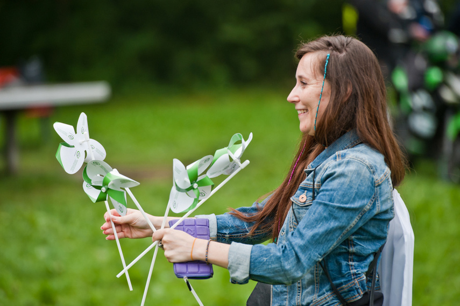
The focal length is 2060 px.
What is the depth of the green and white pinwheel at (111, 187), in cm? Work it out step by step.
Edges: (88, 162), (136, 185)
Physical size ~ 12.9 cm
Size in the image = sqrt((136 - 88)**2 + (185 - 162)**2) = 53 px
Distance from the camera = focal length * physical size / size in the image = 2060 * 12.9 / 53 = 501.4 cm
